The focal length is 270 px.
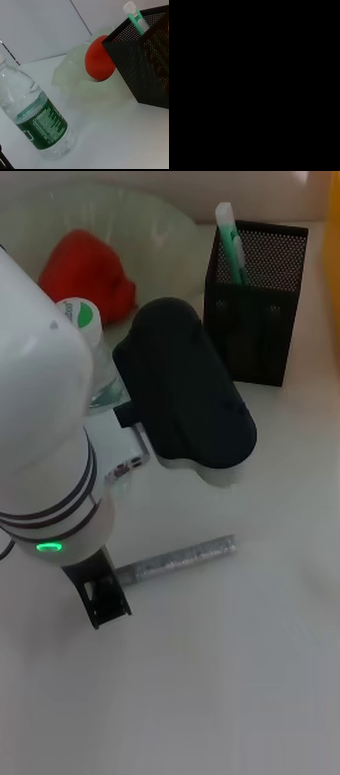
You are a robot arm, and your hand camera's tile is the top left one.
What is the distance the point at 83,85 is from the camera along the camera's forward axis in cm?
42.8

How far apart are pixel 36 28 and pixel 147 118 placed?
51.4cm

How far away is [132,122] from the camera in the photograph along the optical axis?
37.8 centimetres

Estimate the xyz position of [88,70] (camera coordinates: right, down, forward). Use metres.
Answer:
(0.008, -0.025, 0.507)

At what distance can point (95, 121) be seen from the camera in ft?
1.410

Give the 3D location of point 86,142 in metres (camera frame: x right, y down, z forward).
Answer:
(0.003, 0.083, 0.398)

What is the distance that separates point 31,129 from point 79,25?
1.214 ft

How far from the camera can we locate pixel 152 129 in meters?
0.347

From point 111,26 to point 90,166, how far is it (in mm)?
356

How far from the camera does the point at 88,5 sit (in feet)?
2.015

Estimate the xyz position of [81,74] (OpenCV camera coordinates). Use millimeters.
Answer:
(-5, -20, 549)

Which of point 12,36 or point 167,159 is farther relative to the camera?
point 12,36

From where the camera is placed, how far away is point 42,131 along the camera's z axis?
0.374m

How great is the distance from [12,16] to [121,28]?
0.522m

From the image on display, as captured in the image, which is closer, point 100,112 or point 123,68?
point 123,68

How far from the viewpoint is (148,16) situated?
14.54 inches

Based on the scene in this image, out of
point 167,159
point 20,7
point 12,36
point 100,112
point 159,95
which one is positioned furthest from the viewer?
point 12,36

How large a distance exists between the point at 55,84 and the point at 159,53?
0.227 m

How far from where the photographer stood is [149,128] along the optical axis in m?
0.350

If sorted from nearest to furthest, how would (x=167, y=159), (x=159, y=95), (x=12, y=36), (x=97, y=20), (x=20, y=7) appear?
(x=167, y=159) → (x=159, y=95) → (x=97, y=20) → (x=20, y=7) → (x=12, y=36)

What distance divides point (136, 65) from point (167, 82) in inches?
1.66

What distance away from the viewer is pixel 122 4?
55.9 centimetres

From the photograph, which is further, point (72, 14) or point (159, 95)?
point (72, 14)
